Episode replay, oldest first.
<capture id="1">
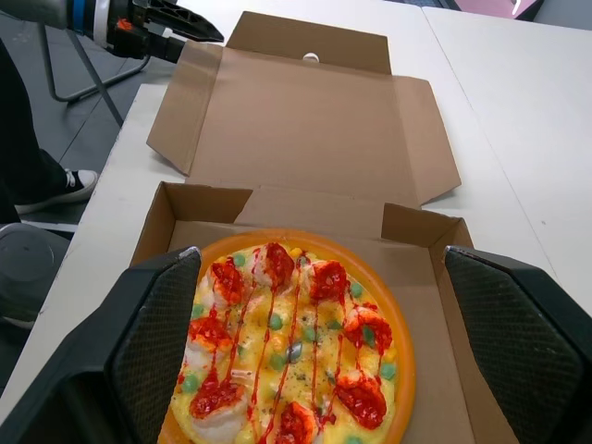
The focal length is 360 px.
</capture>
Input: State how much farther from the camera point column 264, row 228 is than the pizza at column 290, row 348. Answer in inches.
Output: Point column 264, row 228 sits 2.8 inches further back.
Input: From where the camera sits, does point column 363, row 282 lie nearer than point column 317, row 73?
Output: yes
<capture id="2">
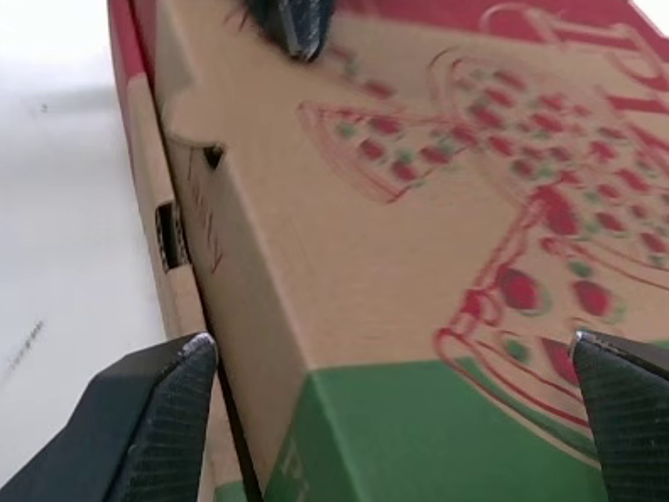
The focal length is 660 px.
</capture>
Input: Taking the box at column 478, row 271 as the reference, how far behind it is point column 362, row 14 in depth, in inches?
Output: 2.2 inches.
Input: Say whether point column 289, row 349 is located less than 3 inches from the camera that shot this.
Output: no
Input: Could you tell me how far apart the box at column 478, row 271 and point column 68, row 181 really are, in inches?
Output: I get 5.5 inches.
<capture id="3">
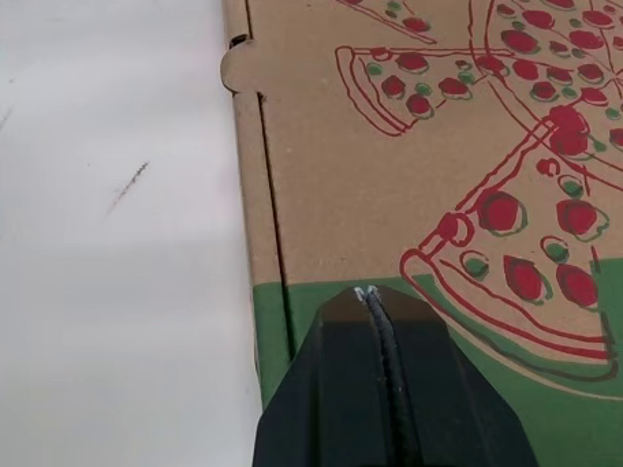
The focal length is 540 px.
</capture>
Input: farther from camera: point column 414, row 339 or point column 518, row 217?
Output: The more distant is point column 518, row 217.
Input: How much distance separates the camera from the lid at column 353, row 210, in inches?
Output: Estimated at 4.5 inches.
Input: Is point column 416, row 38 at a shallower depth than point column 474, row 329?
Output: no
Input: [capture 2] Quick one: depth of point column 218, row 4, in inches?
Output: 6.8 inches.
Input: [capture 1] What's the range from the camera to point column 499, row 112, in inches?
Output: Maybe 18.2 inches.
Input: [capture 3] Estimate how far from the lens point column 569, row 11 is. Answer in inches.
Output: Looks like 6.2 inches.
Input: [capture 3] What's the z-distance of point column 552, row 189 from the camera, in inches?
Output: Point column 552, row 189 sits about 4.9 inches away.
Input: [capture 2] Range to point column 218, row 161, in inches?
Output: 5.5 inches, roughly.
